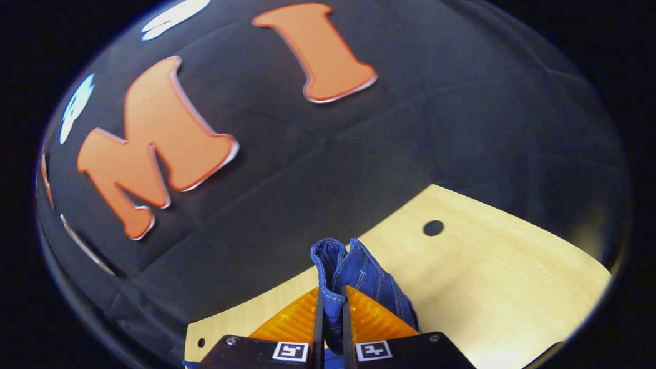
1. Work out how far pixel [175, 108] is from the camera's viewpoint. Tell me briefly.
Roughly 25.5 cm.
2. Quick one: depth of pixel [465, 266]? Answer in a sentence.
That's 27.0 cm.
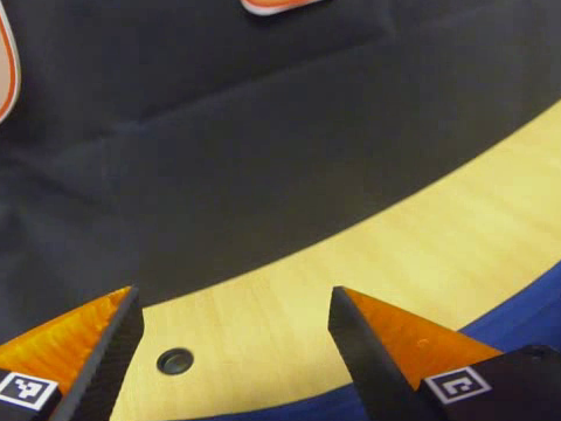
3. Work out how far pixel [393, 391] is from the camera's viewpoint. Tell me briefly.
Roughly 9.3 cm.
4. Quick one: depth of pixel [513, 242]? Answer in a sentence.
That's 47.5 cm.
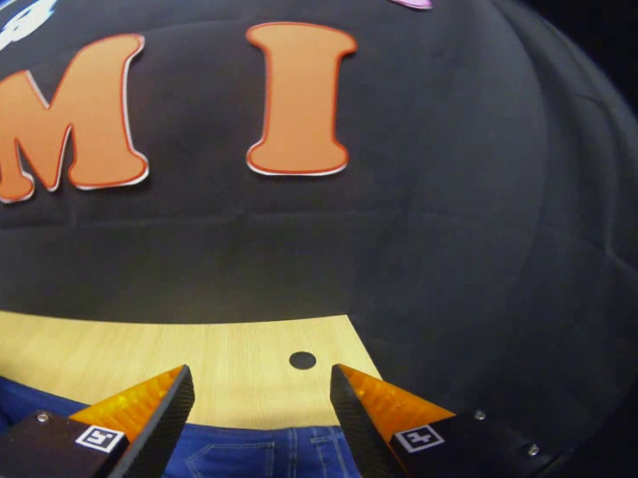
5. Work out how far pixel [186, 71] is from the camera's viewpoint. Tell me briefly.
Roughly 22.4 cm.
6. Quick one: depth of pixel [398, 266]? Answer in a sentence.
That's 41.5 cm.
